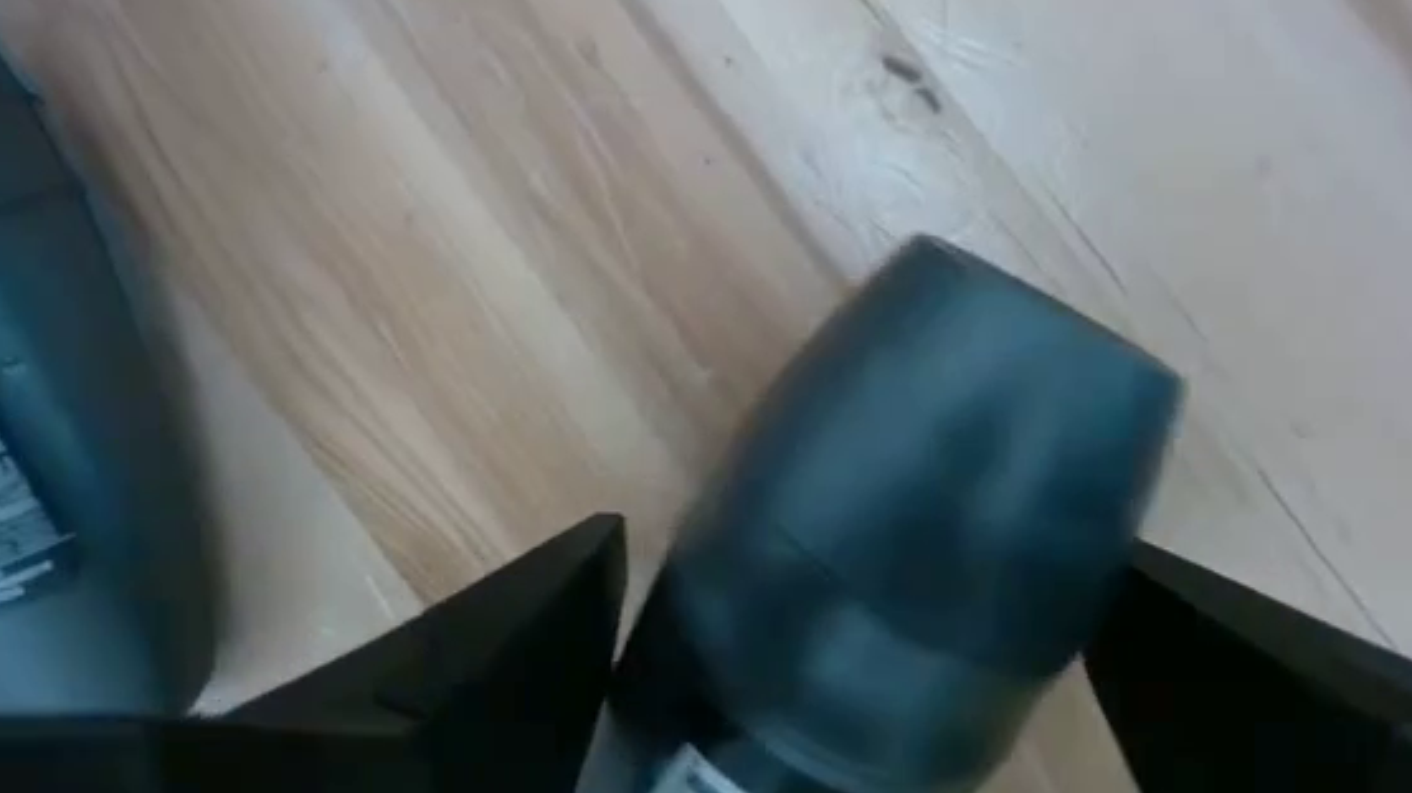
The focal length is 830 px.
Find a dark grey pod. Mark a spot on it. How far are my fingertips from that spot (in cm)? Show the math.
Where the fingertips would meet: pixel (849, 551), depth: about 10.9 cm
Dark grey pod: pixel (908, 573), depth: about 7.8 cm
Forward = object depth - fingertip depth = 7.8 - 10.9 = -3.1 cm
Right of the fingertips: about 0.3 cm
Down from the fingertips: about -0.3 cm
Straight-line distance = sqrt(forward^2 + right^2 + down^2) = sqrt((-3.1)^2 + 0.3^2 + (-0.3)^2) = 3.1 cm
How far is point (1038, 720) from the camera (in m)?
0.117
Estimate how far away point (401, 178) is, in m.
0.119
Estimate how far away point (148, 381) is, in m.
0.110
